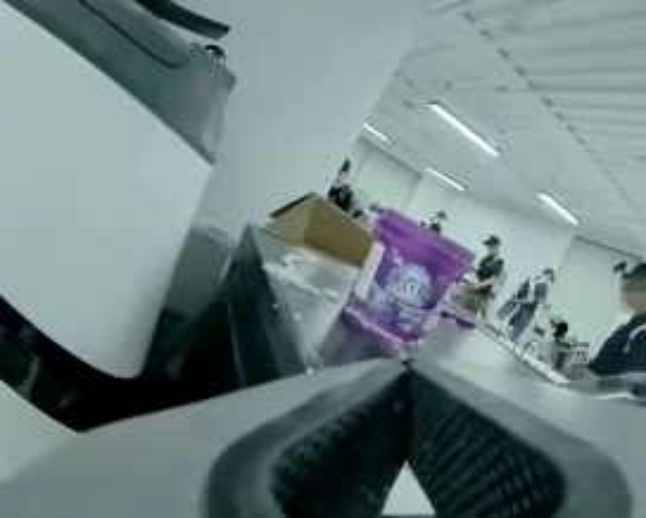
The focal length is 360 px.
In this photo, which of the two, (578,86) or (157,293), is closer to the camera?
(157,293)

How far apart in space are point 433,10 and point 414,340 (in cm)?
238.4

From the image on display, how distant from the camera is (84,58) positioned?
0.237 metres

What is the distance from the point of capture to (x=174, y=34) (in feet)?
1.057

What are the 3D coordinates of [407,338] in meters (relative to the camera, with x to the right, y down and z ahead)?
(0.118, 0.118, 0.513)

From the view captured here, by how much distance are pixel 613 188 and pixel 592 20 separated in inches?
114.43

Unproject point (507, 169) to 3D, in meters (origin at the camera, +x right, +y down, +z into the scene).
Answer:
(2.526, -1.184, 4.390)

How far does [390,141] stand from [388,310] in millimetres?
4854

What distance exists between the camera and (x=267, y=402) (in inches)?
3.69

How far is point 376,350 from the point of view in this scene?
44.4cm

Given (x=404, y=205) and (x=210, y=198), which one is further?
(x=404, y=205)

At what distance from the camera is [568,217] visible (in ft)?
14.535

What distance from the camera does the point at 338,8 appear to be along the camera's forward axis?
1.384m

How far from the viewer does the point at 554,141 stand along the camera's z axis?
10.614ft

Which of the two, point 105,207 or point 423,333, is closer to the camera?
point 105,207

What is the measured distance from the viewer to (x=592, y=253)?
4.555m

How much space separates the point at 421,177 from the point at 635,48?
12.614 ft

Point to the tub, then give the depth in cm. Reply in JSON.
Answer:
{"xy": [404, 281], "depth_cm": 48.9}
